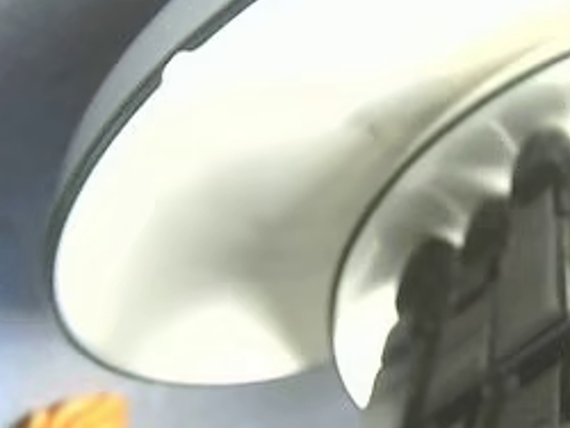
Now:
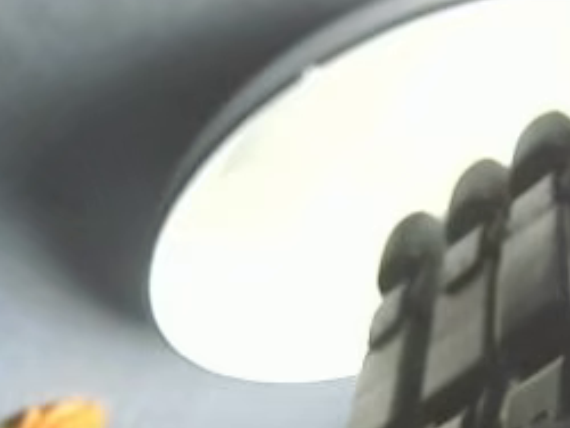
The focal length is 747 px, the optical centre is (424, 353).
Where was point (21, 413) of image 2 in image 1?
[27, 417]
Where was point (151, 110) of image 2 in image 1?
[18, 97]
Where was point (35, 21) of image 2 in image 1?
out of view
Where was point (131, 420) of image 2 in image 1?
[161, 396]
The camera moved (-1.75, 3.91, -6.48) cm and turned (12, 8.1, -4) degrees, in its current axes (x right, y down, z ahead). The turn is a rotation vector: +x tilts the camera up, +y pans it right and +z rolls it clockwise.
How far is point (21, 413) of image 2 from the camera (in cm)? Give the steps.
Same point in image 1: (27, 417)
Lens distortion: small
Corrected for the turn = (27, 417) rotated by (-12, -8.1, 4) degrees = (-151, 558)
Parallax in x = -151 - 21 = -172 px
Pixels from centre = -151 - 424 = -575 px
Depth = (focal length * move right - pixels from centre * move ahead) / parallax = (747 * (-1.75) - (-575) * (-6.48)) / (-172) = (-1307.25 - 3726) / (-172) = -5033.25 / (-172) = 29.3 cm
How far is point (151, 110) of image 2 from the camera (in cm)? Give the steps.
Same point in image 1: (18, 97)
Lens distortion: small
Corrected for the turn = (18, 97) rotated by (-12, -8.1, 4) degrees = (-89, 216)
Parallax in x = -89 - 151 = -240 px
Pixels from centre = -89 - 424 = -513 px
Depth = (focal length * move right - pixels from centre * move ahead) / parallax = (747 * (-1.75) - (-513) * (-6.48)) / (-240) = (-1307.25 - 3324.24) / (-240) = -4631.49 / (-240) = 19.3 cm
